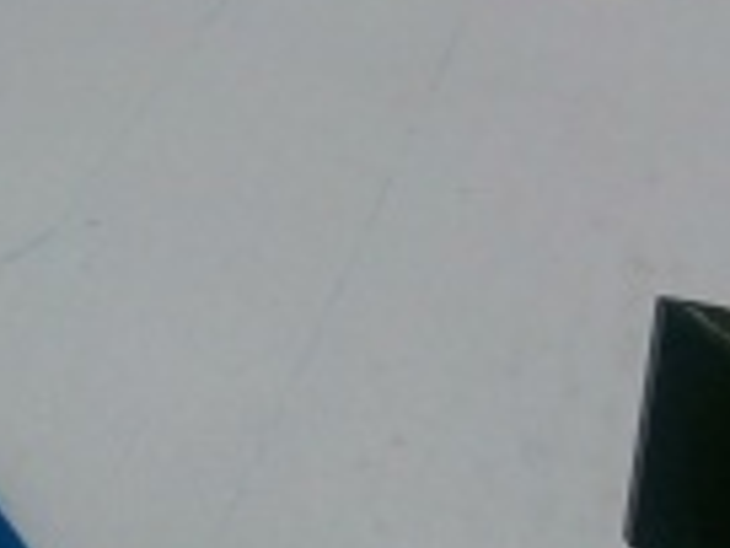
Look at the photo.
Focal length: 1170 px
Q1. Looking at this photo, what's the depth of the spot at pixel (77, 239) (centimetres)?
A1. Around 27.4 centimetres.

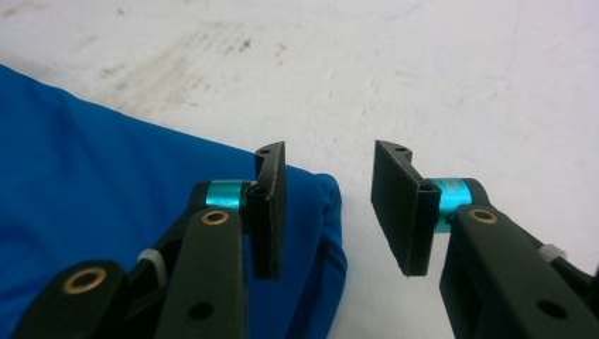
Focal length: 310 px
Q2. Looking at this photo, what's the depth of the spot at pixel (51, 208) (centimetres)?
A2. Around 16.6 centimetres.

